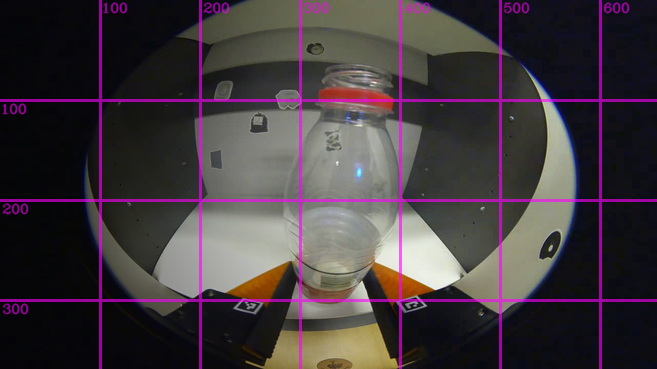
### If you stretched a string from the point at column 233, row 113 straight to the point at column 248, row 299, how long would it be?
approximately 32.0 centimeters

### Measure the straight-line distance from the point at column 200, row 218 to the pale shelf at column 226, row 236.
approximately 8.7 centimeters

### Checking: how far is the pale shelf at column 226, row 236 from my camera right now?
approximately 21.8 centimeters

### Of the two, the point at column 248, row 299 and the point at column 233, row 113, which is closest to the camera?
the point at column 248, row 299

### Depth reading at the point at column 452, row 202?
approximately 22.0 centimeters

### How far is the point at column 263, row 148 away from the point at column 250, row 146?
approximately 2.7 centimeters

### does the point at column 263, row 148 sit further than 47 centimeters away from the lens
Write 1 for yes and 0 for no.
0

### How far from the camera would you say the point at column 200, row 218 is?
approximately 24.2 centimeters

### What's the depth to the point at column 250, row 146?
approximately 28.4 centimeters

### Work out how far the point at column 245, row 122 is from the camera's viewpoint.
approximately 25.6 centimeters

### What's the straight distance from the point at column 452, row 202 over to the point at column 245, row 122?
approximately 40.7 centimeters

